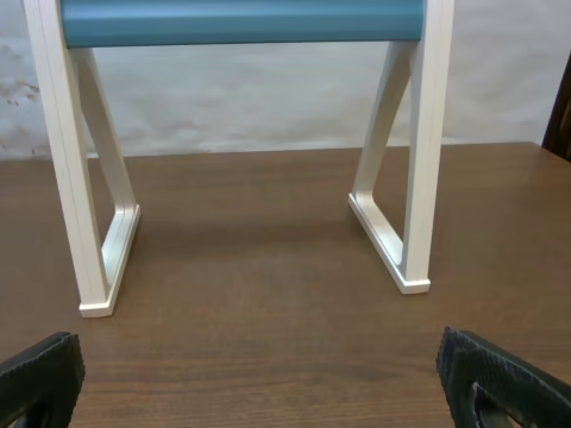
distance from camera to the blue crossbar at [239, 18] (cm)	27.7
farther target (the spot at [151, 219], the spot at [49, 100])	spot at [151, 219]
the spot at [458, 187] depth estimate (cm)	54.2
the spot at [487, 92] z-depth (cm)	64.9
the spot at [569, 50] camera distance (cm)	63.7
